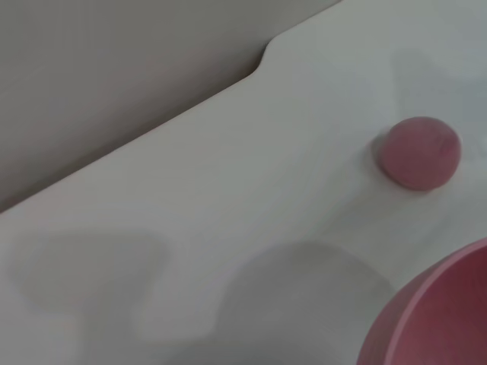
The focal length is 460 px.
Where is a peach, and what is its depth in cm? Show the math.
Position in the image: (420, 152)
Edges: (390, 179), (450, 127)
Size in the image = √((450 - 390)² + (179 - 127)²) = 79 px
True size ≈ 6.6 cm
Distance from the camera = focal length × true size / size in the image = 460 × 6.6 / 79 = 38.4 cm
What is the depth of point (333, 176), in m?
0.393
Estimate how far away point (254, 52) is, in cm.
46.7
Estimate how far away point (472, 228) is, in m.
0.387
